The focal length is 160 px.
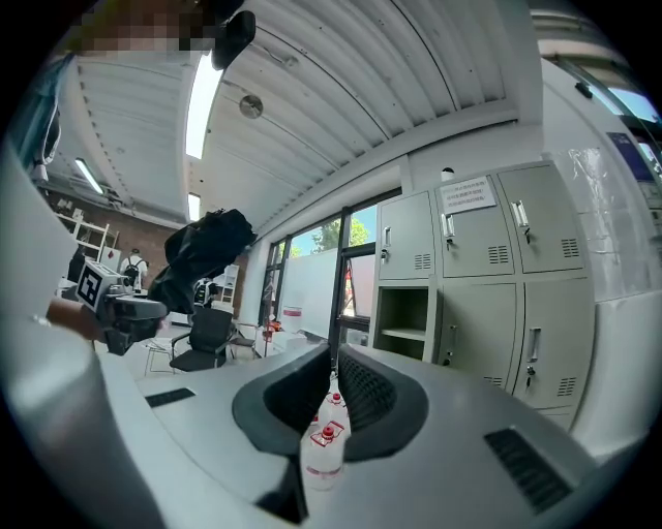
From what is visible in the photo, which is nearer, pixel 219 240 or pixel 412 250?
pixel 219 240

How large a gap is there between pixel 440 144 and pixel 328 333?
8.621 ft

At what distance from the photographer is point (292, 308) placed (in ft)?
5.965

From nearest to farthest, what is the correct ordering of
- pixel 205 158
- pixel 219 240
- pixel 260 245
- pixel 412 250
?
pixel 219 240, pixel 412 250, pixel 205 158, pixel 260 245

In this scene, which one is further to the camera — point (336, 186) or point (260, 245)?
point (260, 245)

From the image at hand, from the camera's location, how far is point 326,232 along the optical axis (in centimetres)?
272.1

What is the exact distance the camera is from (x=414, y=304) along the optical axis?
0.951m

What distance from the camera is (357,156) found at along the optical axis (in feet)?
5.992

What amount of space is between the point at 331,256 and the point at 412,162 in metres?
1.633

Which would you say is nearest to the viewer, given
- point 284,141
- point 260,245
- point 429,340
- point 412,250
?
point 429,340

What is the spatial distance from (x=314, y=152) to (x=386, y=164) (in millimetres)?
939

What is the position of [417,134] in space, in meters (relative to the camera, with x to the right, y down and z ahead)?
(0.892, -1.367, 1.247)

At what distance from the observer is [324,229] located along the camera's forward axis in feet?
9.134

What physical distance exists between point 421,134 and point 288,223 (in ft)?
8.946

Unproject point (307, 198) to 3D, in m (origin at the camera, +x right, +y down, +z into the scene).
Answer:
(-0.429, -1.134, 2.569)

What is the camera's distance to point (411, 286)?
0.669 m

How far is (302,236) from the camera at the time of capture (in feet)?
10.910

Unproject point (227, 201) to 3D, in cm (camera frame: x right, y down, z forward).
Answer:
(-242.2, -143.7, 306.0)

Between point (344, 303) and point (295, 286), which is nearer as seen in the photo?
point (344, 303)

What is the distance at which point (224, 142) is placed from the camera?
1.571 meters

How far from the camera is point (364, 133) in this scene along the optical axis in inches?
58.38

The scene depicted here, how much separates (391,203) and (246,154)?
224.4 centimetres

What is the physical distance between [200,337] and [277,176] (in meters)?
2.571
